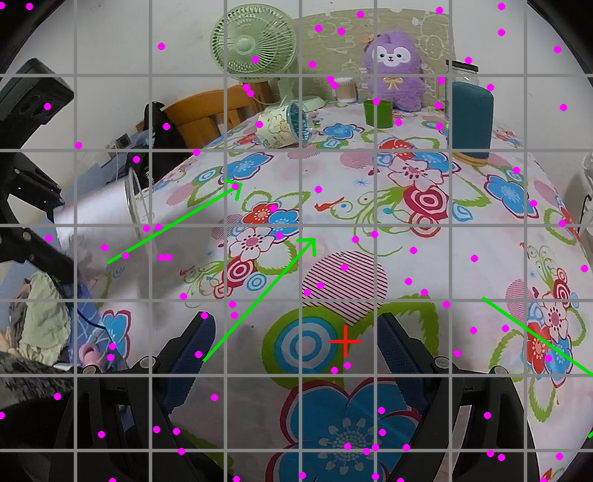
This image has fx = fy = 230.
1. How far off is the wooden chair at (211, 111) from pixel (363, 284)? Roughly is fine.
Somewhere around 89 cm.
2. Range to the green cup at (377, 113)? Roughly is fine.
It's about 31 cm away.
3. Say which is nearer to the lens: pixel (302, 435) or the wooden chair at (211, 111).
Pixel (302, 435) is in front.
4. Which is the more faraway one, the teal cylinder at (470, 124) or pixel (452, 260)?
Probably the teal cylinder at (470, 124).
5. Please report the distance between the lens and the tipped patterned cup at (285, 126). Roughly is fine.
The tipped patterned cup at (285, 126) sits about 29 cm away.
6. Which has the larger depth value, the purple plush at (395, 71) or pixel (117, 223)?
the purple plush at (395, 71)
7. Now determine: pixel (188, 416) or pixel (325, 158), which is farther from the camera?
Pixel (325, 158) is the farther one.
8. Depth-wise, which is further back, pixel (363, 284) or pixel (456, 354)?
Pixel (363, 284), I'd say.
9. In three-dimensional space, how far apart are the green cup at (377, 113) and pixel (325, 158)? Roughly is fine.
Roughly 15 cm.
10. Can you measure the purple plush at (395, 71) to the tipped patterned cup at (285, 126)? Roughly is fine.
approx 32 cm
